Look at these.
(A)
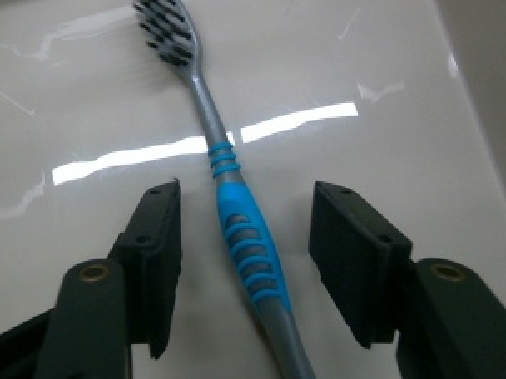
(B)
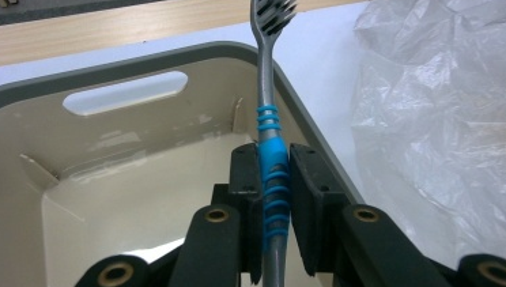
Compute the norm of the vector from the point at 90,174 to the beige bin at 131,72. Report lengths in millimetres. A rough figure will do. 97mm.
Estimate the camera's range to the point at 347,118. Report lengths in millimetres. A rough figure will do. 290mm.
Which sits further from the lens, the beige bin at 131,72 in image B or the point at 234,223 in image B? The beige bin at 131,72 in image B.
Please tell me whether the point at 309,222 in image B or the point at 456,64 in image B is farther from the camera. The point at 456,64 in image B.
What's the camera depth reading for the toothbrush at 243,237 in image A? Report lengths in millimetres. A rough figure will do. 92mm.
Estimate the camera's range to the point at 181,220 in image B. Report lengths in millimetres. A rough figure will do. 221mm.
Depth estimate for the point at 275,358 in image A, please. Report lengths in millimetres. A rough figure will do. 112mm.
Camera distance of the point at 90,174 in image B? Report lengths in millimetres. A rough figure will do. 233mm.
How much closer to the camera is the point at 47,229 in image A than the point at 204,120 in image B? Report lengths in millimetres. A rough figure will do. 141mm.
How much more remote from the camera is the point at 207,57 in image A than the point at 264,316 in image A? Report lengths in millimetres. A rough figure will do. 29mm.
